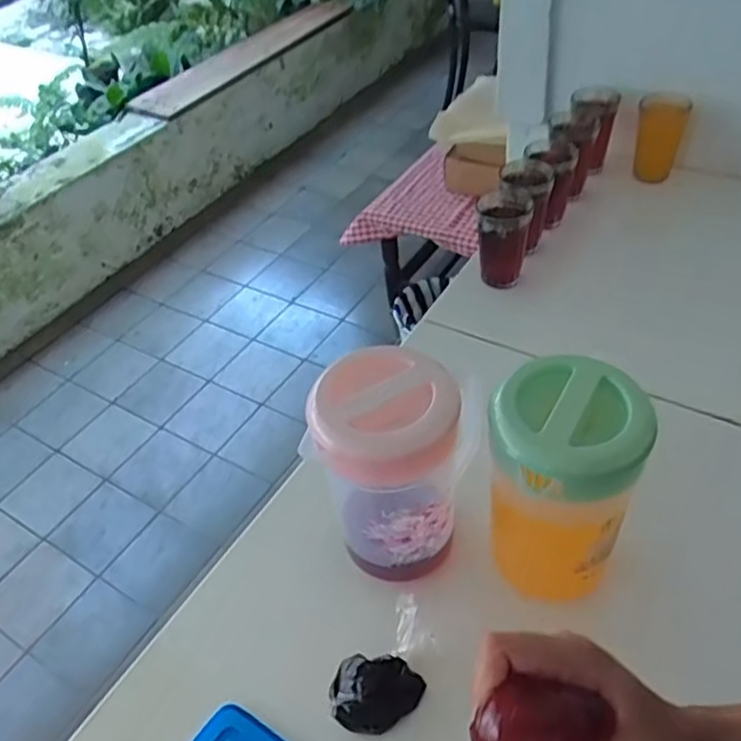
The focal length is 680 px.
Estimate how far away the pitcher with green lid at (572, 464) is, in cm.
60.0
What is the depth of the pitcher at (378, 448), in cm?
62.3
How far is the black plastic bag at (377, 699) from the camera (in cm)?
59.1
